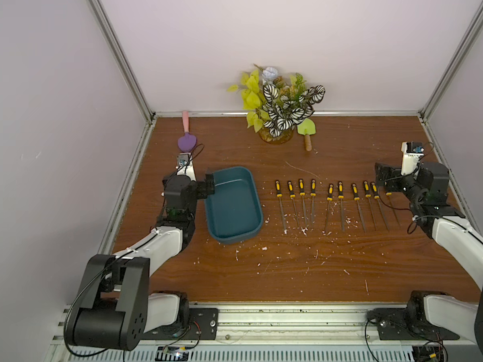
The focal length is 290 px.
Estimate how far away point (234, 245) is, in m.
0.880
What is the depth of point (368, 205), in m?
0.965
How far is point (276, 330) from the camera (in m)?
0.743
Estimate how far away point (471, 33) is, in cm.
95.8
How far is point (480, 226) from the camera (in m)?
0.971
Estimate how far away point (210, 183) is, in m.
0.842
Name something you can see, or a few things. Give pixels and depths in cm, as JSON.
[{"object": "potted artificial plant", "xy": [274, 105], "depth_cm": 90.1}, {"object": "green trowel wooden handle", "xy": [308, 128], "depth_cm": 119.3}]
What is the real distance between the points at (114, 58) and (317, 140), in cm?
79.4
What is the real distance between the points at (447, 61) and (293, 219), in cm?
81.2
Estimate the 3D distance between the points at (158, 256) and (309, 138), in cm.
72.8
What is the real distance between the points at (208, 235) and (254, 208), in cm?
17.7
